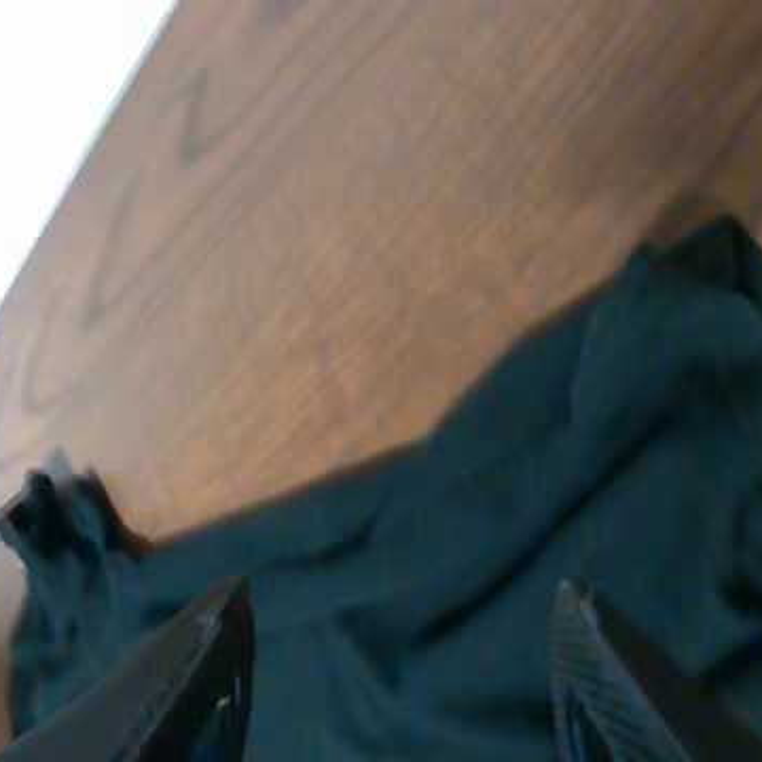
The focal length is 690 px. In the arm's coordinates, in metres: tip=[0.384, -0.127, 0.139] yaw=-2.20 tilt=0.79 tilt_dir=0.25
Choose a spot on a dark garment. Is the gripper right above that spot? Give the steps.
Dark garment: pixel (676, 462)
Going straight down, the gripper lands at: (694, 512)
Gap right in the image ≈ -0.005 m
Gap up in the image ≈ 0.015 m
Image right, in the arm's axes = (cos(yaw), sin(yaw)) = (cos(-2.20), sin(-2.20)) = (-0.589, -0.808)
Image up, in the arm's axes = (-sin(yaw), cos(yaw)) = (0.808, -0.589)
Move = gap right · image right + gap up · image up = -0.005 · (-0.589, -0.808) + 0.015 · (0.808, -0.589) = (0.015, -0.005) m
New position = tip + move = (0.384, -0.127) + (0.015, -0.005) = (0.399, -0.132) m
Distance to move = √(0.015² + (-0.005)²) = 0.016 m
Lined up (within 0.02 m)? 0.016 < 0.02, so yes
